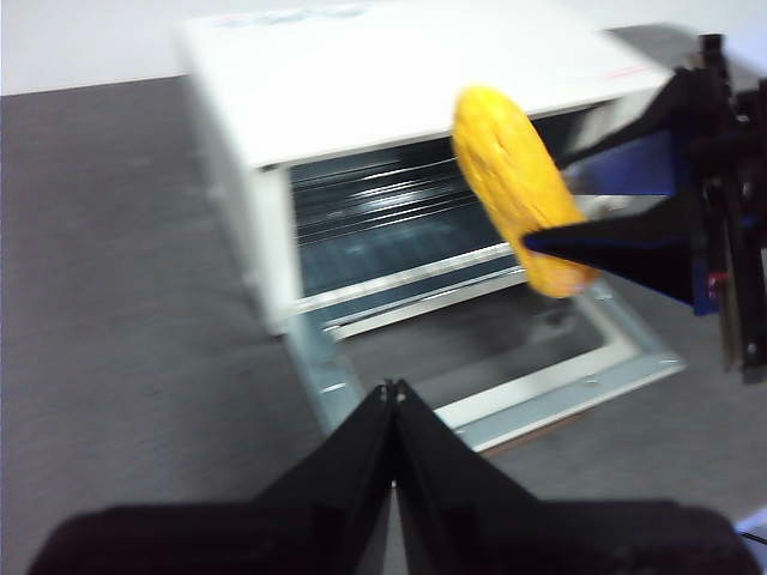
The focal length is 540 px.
1. From the fingertips, how far forward (along the gripper axis) is the glossy yellow corn cob?
Approximately 18.2 centimetres.
2. how much sideways and how much vertical for the gripper to target the glossy yellow corn cob
Right by 6.0 centimetres; up by 2.9 centimetres.
